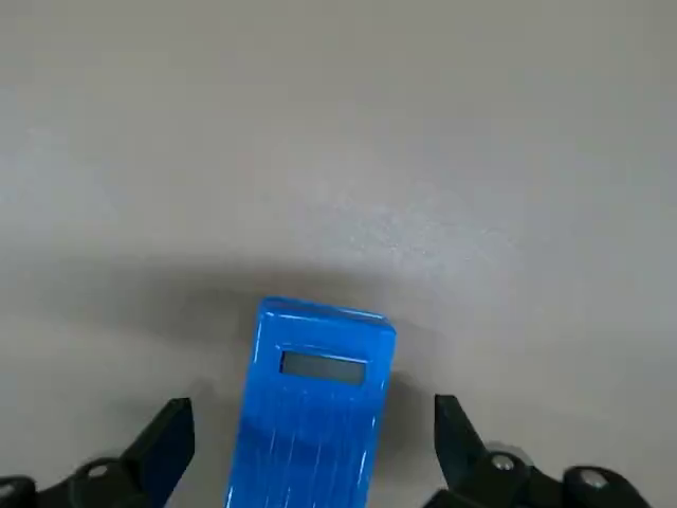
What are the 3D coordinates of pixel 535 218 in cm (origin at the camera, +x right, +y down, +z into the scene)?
(9.0, -1.7, 18.7)

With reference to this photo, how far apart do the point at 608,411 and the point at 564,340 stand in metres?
0.04

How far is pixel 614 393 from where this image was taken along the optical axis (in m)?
0.19

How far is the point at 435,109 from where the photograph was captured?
0.19 m

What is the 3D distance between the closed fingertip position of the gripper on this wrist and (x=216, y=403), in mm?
53

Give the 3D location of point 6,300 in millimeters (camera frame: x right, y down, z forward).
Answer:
(-146, 19, 178)

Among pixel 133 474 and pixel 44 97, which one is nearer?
pixel 133 474

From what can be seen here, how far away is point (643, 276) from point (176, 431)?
206mm

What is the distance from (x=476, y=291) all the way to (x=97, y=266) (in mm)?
169

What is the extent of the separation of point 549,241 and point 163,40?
0.20 m

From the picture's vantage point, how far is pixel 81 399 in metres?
0.18

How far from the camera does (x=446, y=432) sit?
0.12 meters

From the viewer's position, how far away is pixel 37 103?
0.592 ft

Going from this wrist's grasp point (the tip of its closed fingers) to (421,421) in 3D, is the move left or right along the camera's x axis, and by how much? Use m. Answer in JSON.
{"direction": "right", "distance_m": 0.045}

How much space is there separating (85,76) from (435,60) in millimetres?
158

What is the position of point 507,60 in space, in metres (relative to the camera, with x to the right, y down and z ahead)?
(0.077, -0.090, 0.188)

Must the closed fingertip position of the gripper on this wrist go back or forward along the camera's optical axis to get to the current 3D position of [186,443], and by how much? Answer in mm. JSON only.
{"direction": "back", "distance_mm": 21}

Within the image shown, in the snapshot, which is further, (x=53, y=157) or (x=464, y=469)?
(x=53, y=157)

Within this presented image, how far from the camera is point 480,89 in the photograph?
0.19 metres

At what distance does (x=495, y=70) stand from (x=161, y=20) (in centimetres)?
15.4

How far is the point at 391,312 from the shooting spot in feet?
0.60

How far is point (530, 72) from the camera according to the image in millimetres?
188

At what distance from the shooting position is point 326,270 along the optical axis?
183mm

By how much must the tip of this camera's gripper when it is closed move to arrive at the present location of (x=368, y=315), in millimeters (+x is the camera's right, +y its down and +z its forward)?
(20, -30, 13)

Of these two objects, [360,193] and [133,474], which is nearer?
[133,474]
